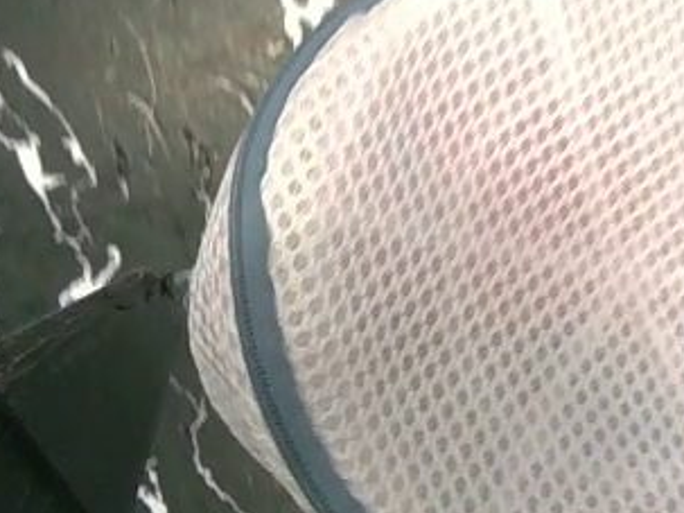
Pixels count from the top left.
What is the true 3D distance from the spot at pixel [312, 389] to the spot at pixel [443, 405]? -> Around 2.5 cm
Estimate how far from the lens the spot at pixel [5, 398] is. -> Around 10.1 cm
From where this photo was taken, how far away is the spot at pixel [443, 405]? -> Around 17.9 cm
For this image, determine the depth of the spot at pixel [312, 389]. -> Around 17.1 cm
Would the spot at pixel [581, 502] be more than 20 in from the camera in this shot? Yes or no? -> No
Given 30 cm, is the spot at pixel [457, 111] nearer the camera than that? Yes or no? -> Yes
